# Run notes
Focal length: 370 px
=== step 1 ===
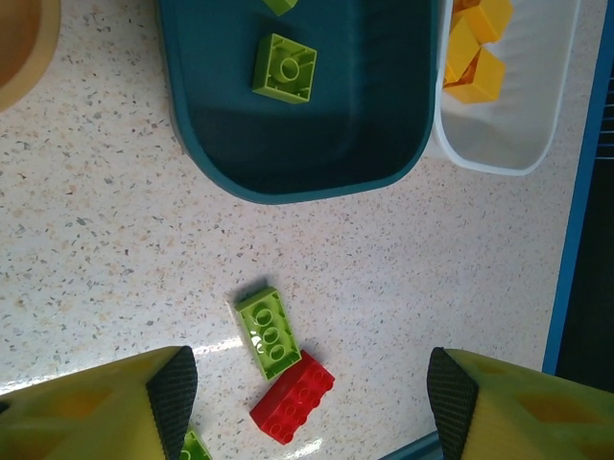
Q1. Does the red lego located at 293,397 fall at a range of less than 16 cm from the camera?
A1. No.

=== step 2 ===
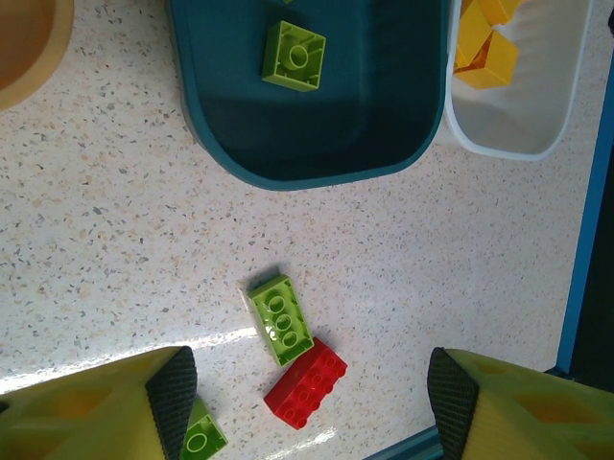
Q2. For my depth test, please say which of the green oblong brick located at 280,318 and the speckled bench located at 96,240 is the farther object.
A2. The green oblong brick.

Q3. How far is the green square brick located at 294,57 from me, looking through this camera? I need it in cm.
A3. ~23.2 cm.

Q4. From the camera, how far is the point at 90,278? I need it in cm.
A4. ~21.3 cm.

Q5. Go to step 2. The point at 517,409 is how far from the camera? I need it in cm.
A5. ~6.1 cm.

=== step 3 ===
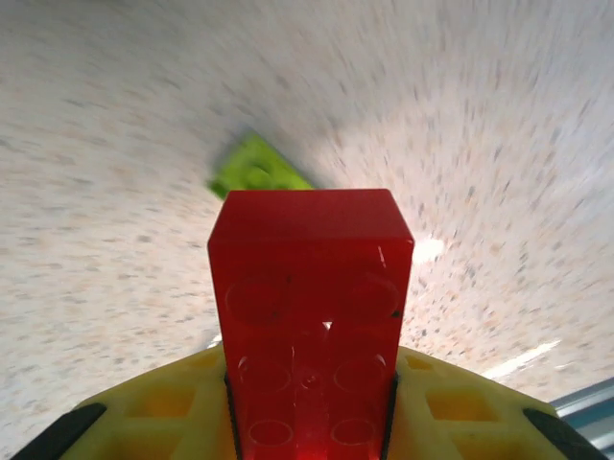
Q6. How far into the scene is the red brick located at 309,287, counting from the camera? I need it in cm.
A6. ~6.0 cm.

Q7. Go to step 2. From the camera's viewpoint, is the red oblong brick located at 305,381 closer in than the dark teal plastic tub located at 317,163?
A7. No.

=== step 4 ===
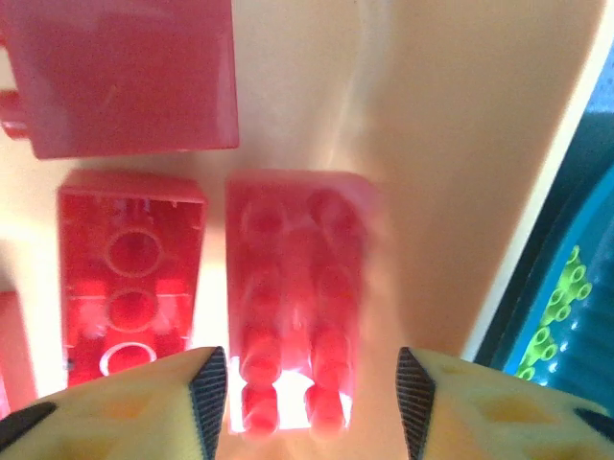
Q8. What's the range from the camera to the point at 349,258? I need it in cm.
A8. ~9.9 cm.

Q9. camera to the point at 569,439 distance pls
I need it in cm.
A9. ~5.4 cm.

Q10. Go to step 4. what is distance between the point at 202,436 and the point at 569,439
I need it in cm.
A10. ~6.3 cm.

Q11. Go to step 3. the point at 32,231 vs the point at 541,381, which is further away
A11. The point at 541,381.

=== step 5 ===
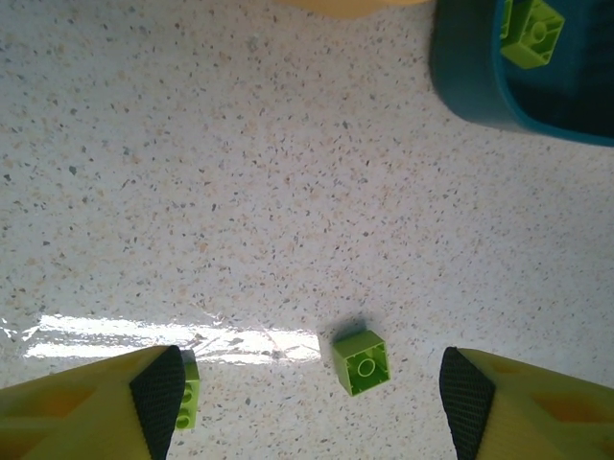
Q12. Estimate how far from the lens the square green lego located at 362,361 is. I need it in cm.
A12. ~24.8 cm.

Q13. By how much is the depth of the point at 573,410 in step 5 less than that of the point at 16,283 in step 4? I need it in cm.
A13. 3.6 cm.

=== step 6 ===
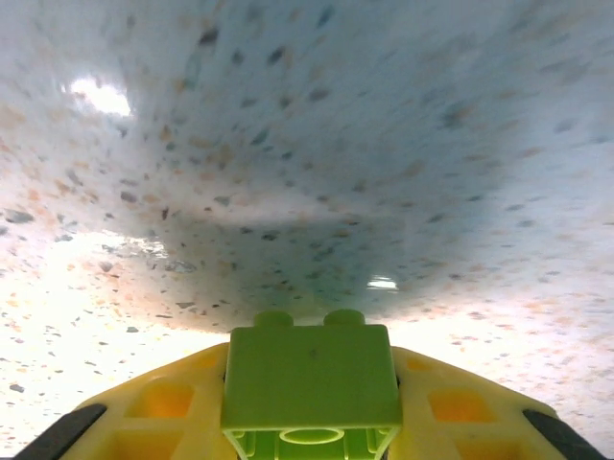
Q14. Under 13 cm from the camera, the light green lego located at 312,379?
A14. Yes.

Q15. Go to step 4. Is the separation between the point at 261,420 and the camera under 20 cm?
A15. Yes.

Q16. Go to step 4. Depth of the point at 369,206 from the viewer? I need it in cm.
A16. ~10.0 cm.

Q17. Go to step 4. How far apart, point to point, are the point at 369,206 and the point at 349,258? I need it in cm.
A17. ~1.5 cm.

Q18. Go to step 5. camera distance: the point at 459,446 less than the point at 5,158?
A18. Yes.

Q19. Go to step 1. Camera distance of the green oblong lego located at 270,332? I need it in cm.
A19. ~27.3 cm.

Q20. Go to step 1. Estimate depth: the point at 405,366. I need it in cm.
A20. ~37.6 cm.

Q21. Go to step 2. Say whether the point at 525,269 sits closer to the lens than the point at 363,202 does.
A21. No.

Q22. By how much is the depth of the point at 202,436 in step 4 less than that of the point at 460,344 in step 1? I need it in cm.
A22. 35.0 cm.

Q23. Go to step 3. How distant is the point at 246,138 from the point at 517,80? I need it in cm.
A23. ~12.7 cm.

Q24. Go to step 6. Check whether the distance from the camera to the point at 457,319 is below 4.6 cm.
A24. No.

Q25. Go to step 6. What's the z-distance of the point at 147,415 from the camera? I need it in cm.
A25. ~6.3 cm.

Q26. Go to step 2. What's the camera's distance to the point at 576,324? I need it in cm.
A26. ~56.3 cm.

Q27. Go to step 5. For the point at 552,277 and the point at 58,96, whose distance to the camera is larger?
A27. The point at 552,277.

